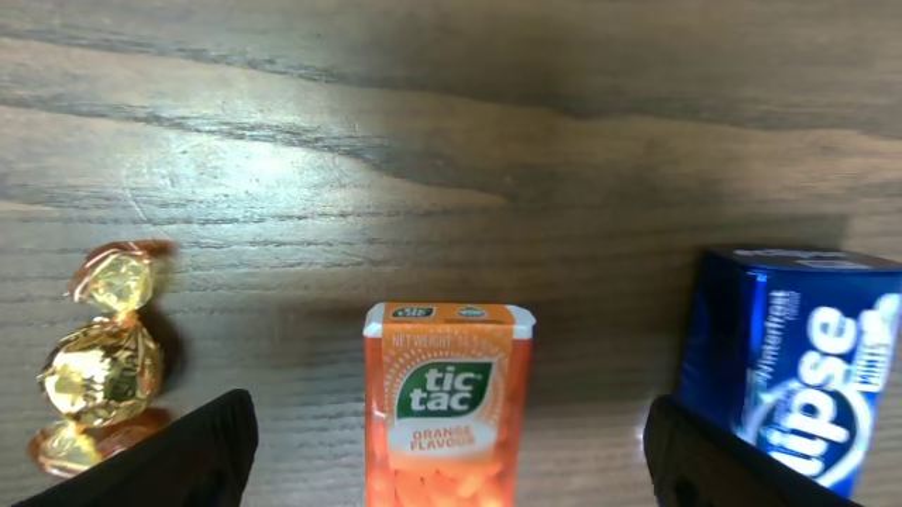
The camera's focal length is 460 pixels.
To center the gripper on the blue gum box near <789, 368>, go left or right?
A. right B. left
A
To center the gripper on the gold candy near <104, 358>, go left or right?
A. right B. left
B
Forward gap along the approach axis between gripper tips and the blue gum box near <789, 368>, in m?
0.013 meters
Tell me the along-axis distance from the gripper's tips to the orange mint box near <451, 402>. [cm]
0.5 centimeters
